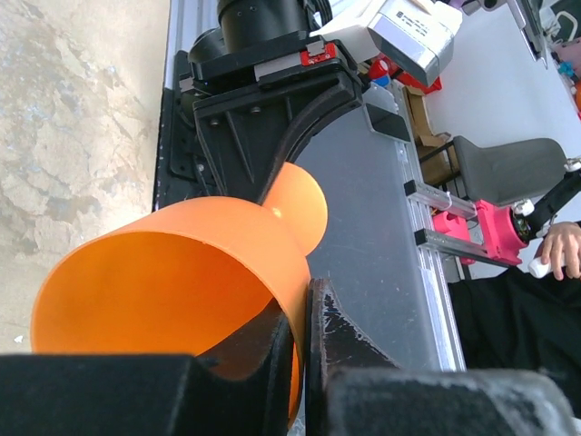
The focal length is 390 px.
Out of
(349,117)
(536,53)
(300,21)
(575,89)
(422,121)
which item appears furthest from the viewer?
(422,121)

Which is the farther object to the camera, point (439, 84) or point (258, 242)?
point (439, 84)

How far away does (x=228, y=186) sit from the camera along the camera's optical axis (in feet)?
0.871

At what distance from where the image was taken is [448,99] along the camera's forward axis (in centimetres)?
282.5

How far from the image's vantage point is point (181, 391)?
34 millimetres

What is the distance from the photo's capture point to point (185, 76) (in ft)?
0.790

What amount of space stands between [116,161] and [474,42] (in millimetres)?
3028

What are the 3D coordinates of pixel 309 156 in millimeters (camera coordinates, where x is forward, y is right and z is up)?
(656, 33, 103)

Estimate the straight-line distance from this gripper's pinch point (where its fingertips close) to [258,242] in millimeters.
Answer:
33

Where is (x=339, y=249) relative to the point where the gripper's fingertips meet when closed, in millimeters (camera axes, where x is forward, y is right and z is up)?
(470, 72, -23)

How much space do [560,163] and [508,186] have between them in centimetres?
29.9

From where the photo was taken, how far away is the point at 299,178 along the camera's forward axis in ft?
0.868

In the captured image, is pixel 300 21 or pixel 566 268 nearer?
pixel 300 21

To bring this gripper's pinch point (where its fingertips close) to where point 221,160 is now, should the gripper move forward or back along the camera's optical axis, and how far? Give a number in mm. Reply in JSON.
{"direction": "forward", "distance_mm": 115}

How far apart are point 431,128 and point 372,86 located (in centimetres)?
222.0

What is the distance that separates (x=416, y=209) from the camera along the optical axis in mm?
814

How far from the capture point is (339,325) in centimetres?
9.7

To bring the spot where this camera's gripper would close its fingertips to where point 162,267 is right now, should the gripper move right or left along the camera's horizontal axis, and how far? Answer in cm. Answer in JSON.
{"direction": "left", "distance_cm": 5.6}

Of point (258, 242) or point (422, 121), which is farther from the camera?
point (422, 121)

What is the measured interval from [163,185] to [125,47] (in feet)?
0.639

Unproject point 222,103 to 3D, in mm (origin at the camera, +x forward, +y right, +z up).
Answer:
(244, -41, 70)

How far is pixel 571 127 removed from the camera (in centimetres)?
214.7

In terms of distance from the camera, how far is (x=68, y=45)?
18.58 inches

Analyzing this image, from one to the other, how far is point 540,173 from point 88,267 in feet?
8.194

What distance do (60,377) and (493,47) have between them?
3.211m

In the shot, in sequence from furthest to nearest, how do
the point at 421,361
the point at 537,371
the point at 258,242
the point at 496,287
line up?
the point at 496,287 → the point at 537,371 → the point at 421,361 → the point at 258,242

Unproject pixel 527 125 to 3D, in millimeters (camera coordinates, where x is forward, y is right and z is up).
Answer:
(2334, 1510, 588)
